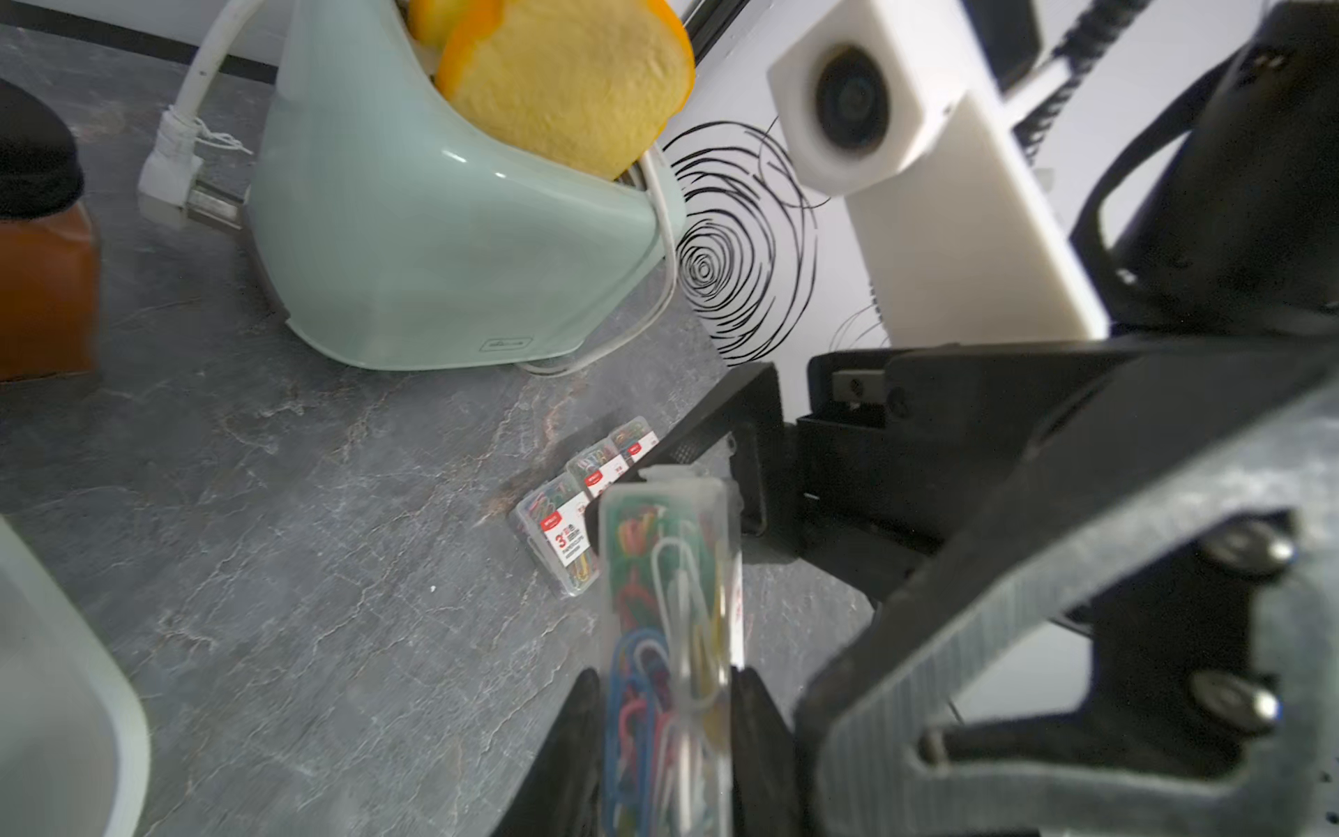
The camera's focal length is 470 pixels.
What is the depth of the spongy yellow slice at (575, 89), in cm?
21.3
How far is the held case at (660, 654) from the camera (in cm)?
8.2
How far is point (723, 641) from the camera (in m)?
0.083
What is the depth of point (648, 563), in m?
0.083
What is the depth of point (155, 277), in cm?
23.7
